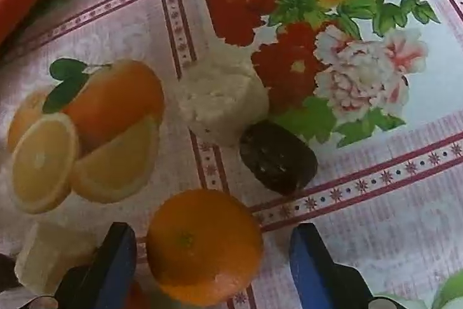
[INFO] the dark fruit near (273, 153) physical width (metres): 0.018
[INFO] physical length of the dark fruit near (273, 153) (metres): 0.027
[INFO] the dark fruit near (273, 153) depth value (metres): 0.122
